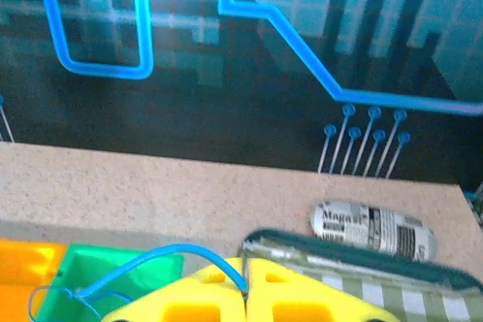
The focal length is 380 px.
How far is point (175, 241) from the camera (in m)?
0.495
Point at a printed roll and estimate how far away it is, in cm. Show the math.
Position in the image: (370, 232)
Opposite edges: (310, 213), (434, 242)
Apparent size = sqrt((434 - 310)^2 + (242 - 213)^2) = 127 px
True size: about 16.0 cm
Distance = focal length * true size / apparent size = 380 * 16.0 / 127 = 47.9 cm
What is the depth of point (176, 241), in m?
0.496
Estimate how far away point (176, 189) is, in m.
0.564
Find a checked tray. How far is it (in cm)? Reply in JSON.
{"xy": [367, 254], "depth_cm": 47.9}
